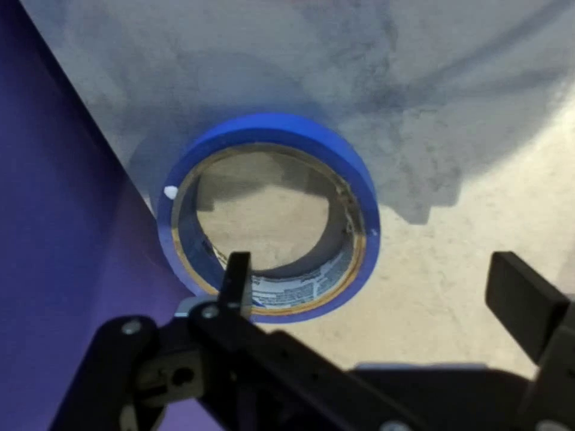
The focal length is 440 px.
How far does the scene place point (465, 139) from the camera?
182 mm

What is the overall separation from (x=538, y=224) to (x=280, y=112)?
0.124m

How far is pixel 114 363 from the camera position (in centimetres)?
9.4

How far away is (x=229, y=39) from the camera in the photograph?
17.3 centimetres

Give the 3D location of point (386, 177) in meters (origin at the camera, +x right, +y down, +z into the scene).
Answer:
(0.043, -0.017, 0.193)

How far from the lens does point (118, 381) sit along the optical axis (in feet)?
0.292

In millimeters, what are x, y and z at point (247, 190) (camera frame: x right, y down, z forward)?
(-18, -11, 201)

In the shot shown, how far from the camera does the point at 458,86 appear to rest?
0.173 meters

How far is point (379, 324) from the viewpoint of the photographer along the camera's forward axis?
23.0 cm

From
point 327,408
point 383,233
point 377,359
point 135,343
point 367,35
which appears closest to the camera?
point 327,408

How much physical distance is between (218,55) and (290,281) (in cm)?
10.9

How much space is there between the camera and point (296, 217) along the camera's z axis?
205mm

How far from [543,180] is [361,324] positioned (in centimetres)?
11.0

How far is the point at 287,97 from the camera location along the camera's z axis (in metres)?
0.181

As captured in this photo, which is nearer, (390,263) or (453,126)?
(453,126)

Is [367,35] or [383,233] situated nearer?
[367,35]

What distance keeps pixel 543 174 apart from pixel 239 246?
0.139 metres

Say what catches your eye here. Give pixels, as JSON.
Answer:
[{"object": "wall", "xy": [9, 209]}]
